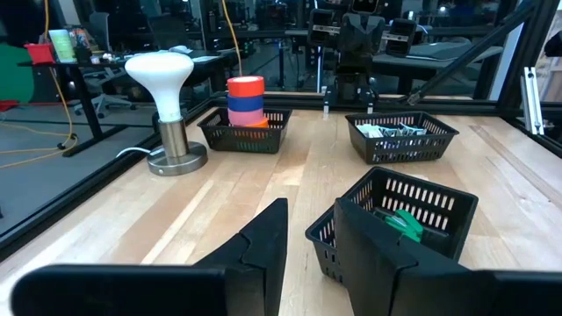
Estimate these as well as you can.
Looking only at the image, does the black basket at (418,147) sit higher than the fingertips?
Yes.
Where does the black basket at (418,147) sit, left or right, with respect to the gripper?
Right.
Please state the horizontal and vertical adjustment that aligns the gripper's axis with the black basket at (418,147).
Right by 0.204 m, down by 0.079 m.
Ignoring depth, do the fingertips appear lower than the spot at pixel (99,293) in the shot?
No.
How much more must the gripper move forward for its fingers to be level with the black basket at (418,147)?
0.337 m.
